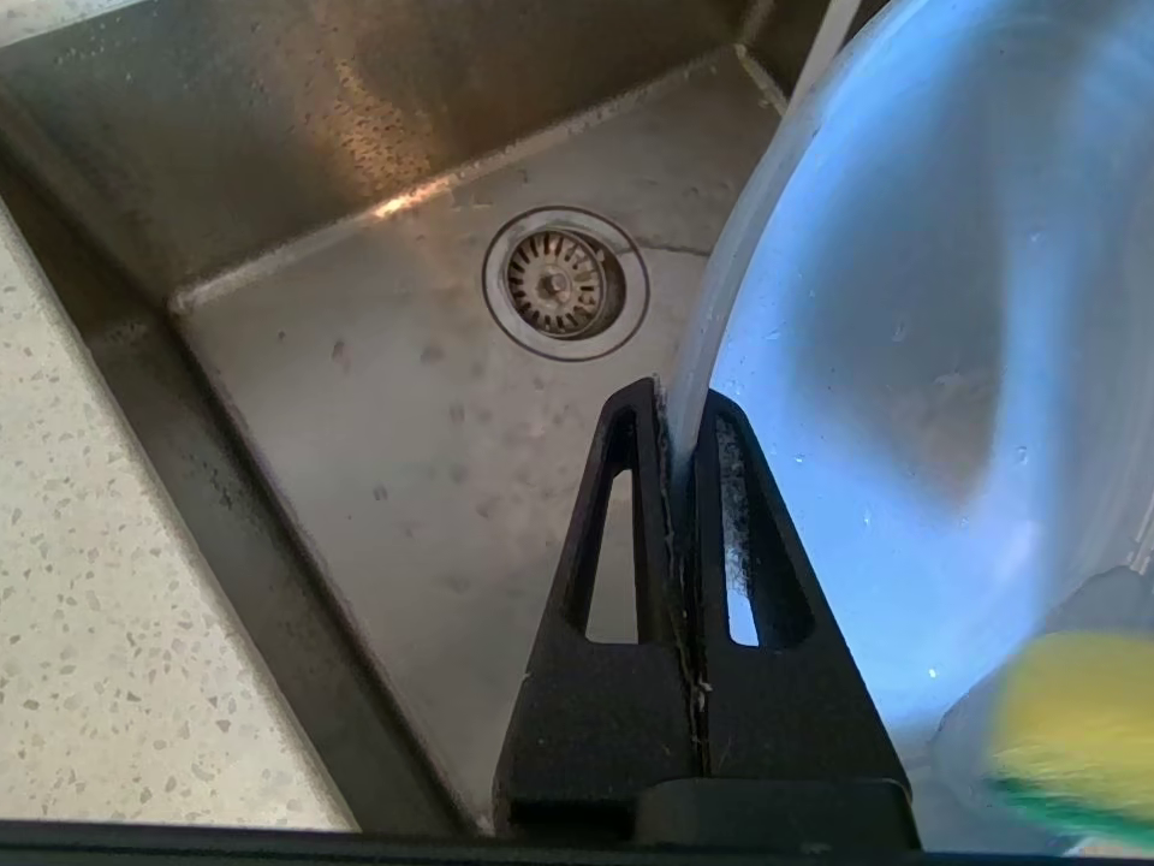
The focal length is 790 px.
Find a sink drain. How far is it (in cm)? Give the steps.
Location: (565, 278)
Opposite edges: (483, 284), (647, 284)
Size in the image = 647 - 483 = 164 px
Real size ≈ 11.3 cm
Distance from the camera = focal length × real size / size in the image = 790 × 11.3 / 164 = 54.4 cm
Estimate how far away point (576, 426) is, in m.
0.510
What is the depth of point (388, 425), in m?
0.482
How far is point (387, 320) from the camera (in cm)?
49.8
